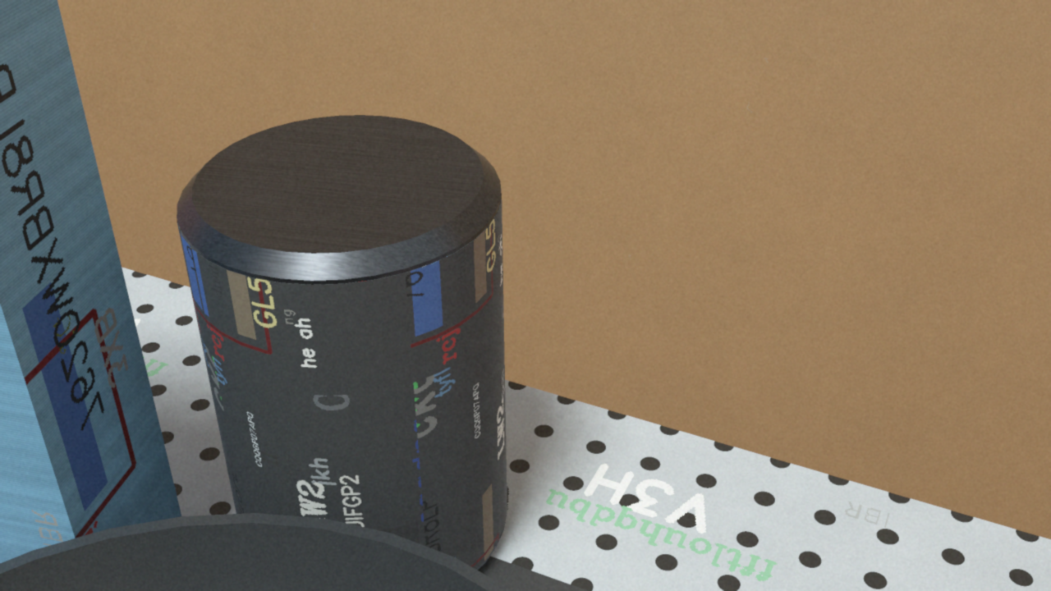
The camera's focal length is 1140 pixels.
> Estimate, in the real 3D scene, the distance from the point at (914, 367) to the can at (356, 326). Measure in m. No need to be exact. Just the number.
0.38
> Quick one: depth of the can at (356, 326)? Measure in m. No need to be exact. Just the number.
0.24
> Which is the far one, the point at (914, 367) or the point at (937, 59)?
point at (914, 367)
